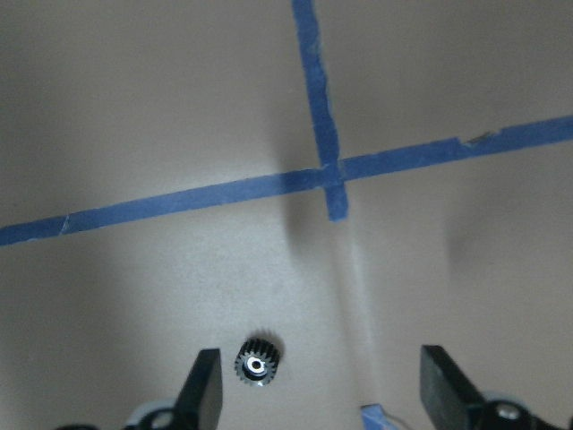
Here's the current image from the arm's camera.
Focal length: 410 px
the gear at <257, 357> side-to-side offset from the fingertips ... 1.1 in to the left
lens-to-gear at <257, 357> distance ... 8.3 in
